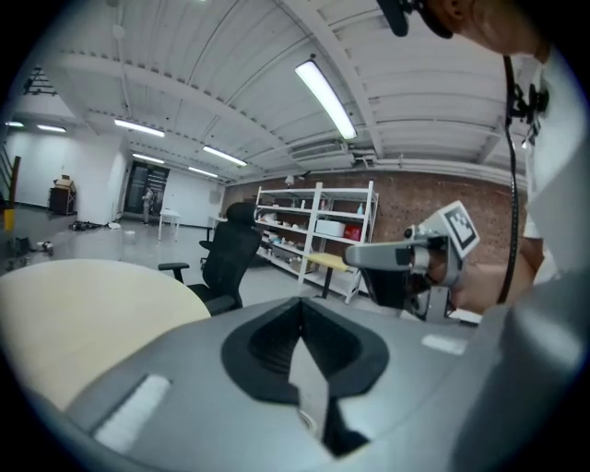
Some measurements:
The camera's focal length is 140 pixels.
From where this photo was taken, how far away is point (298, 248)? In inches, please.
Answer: 109.0 inches
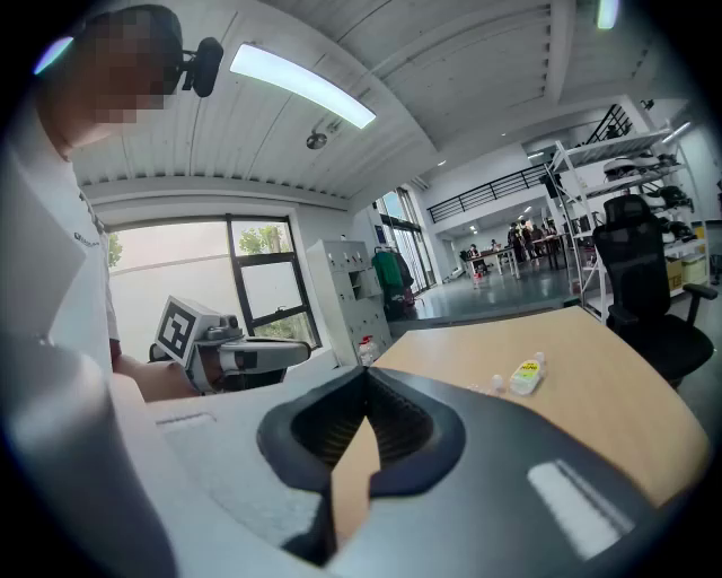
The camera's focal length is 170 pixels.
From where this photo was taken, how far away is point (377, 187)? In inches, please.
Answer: 106.6 inches
